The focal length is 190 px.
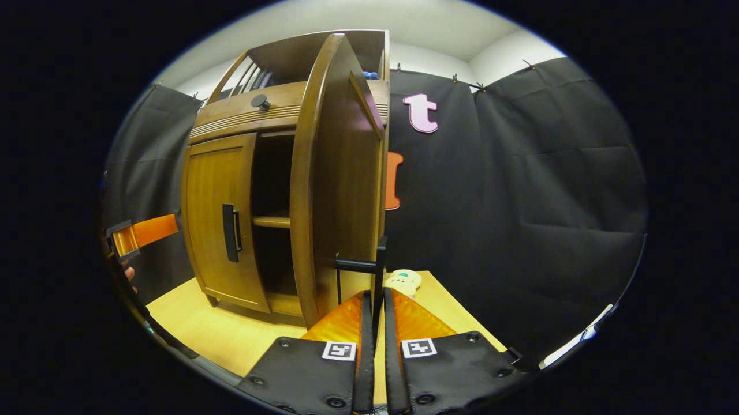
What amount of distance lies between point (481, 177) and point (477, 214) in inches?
10.09

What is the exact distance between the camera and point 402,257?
985 millimetres

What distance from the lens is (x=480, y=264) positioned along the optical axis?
3.037 ft

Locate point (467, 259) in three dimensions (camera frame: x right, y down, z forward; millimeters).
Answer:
(587, 328, 975)

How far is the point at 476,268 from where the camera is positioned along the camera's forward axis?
941mm

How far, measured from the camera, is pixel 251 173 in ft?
1.117

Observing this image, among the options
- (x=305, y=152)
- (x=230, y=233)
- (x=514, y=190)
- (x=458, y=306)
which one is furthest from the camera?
(x=514, y=190)

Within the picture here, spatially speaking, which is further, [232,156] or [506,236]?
[506,236]

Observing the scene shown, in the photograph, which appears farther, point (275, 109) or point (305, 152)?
point (275, 109)

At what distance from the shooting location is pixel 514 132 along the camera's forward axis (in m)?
0.728

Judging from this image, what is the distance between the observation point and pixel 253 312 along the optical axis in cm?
44.2

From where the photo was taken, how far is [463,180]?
942 millimetres

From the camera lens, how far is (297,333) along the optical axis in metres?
0.417

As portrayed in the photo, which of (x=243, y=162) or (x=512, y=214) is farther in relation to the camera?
(x=512, y=214)

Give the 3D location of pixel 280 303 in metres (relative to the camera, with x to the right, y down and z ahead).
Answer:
(-0.275, 0.319, 0.453)

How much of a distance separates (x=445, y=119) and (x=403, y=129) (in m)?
0.290

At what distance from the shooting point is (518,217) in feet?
2.470

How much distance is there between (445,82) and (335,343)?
4.773 feet

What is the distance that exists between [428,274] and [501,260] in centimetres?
44.1

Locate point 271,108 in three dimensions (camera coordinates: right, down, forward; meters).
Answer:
(-0.233, -0.277, 0.320)

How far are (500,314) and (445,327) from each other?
1137 mm

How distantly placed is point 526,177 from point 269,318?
4.410ft

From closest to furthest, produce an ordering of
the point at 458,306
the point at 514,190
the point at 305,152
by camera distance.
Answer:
the point at 305,152, the point at 458,306, the point at 514,190
